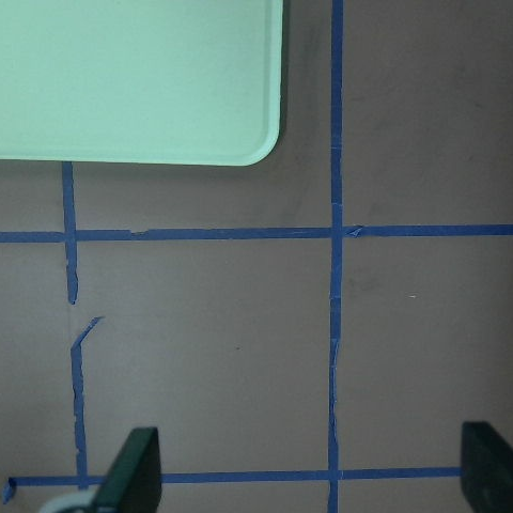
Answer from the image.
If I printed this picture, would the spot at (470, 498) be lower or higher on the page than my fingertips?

lower

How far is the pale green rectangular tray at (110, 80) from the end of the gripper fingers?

38.0 centimeters

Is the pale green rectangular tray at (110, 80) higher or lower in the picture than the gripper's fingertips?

higher

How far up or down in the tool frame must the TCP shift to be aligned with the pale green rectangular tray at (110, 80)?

up: 18.4 centimeters

